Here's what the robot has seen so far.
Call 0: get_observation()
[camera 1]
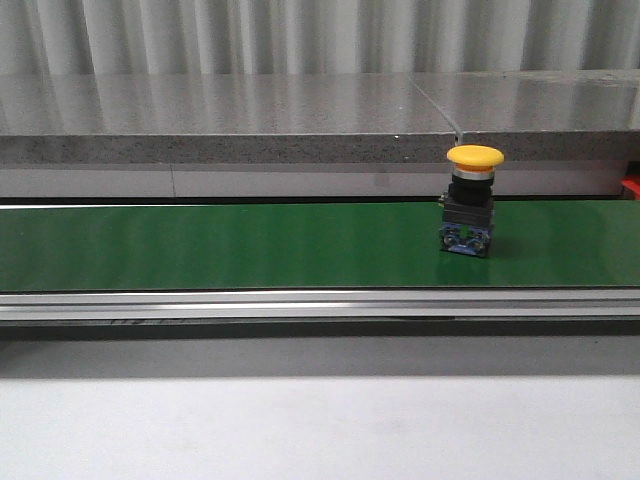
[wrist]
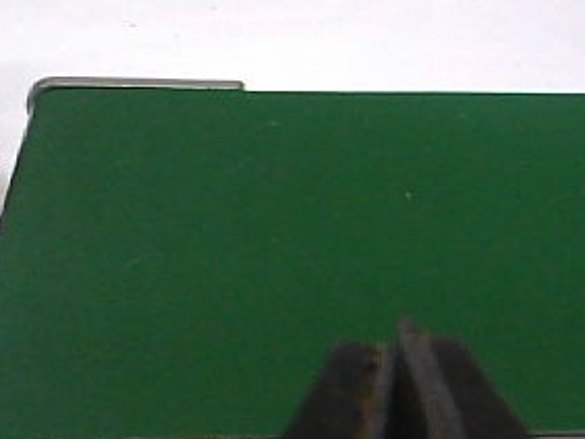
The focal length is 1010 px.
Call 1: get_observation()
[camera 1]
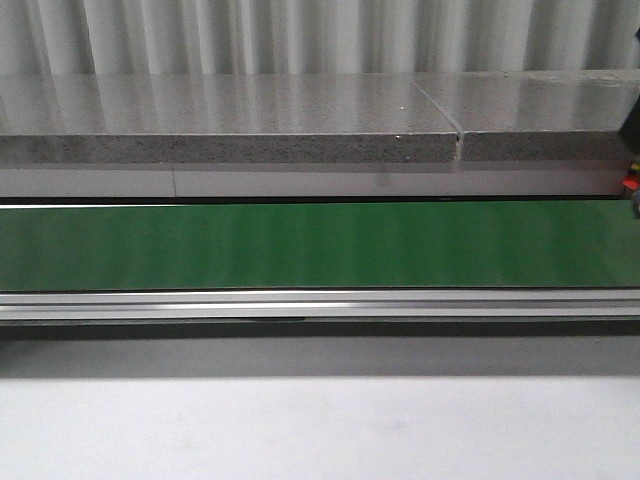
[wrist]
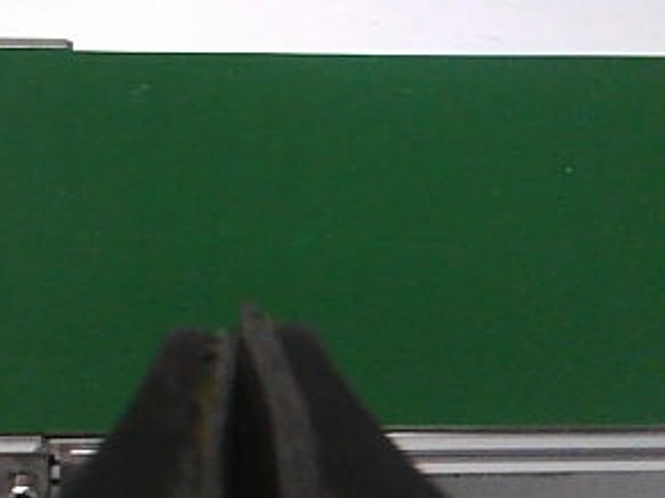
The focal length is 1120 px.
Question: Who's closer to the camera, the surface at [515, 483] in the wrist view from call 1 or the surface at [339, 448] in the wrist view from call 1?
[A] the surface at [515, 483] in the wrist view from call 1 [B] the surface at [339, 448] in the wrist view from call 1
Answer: B

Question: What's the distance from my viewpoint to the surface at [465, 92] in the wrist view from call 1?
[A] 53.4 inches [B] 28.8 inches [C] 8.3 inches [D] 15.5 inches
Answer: D

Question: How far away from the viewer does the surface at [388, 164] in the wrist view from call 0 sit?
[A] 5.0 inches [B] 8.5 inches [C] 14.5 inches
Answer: C

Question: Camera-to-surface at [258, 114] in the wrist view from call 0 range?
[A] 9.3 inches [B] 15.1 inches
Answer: B

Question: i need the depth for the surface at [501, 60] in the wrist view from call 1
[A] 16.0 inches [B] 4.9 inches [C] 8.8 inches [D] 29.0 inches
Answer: A

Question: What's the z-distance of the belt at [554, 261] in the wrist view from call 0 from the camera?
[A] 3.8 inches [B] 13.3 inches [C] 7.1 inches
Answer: B

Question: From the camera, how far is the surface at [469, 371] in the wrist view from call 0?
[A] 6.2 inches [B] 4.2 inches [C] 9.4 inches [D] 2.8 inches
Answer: B

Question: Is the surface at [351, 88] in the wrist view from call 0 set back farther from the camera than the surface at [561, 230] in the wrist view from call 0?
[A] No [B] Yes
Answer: B

